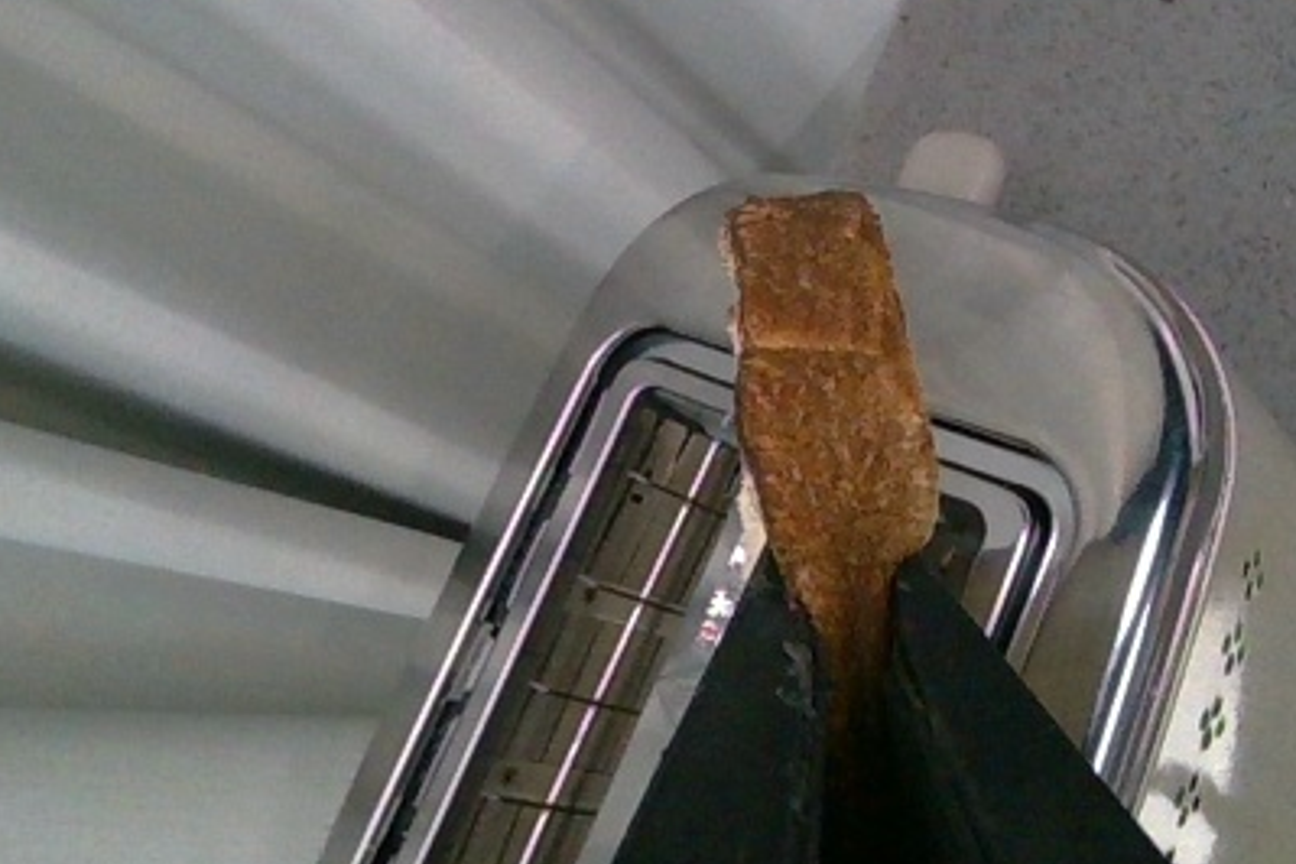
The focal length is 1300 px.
Prompt: Determine whether the brown-crusted tan bread slice is narrower than 3.3 cm. Answer in JSON.
Response: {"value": true}

Prompt: Compute the depth of the brown-crusted tan bread slice in camera coordinates. Answer in cm. Answer in JSON.
Response: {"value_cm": 9.7}

